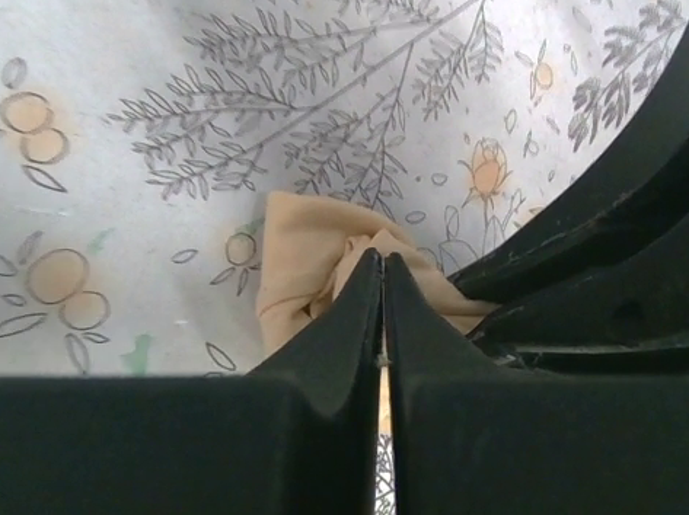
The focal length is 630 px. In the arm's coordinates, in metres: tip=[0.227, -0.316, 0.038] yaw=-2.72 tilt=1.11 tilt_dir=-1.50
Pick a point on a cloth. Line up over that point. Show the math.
Cloth: at (321, 232)
Where the gripper would land: (385, 263)
Error right in the picture ≈ -0.009 m
Error up in the picture ≈ 0.007 m
Picture right, in the arm's axes = (cos(yaw), sin(yaw)) = (cos(-2.72), sin(-2.72)) = (-0.912, -0.409)
Picture up, in the arm's axes = (-sin(yaw), cos(yaw)) = (0.409, -0.912)
Move = error right × picture right + error up × picture up = -0.009 × (-0.912, -0.409) + 0.007 × (0.409, -0.912) = (0.011, -0.003) m
New position = tip + move = (0.227, -0.316) + (0.011, -0.003) = (0.238, -0.319) m
Length of the move = √(0.011² + (-0.003)²) = 0.011 m
Lined up before moving (within 0.02 m)? 0.011 < 0.02, so yes
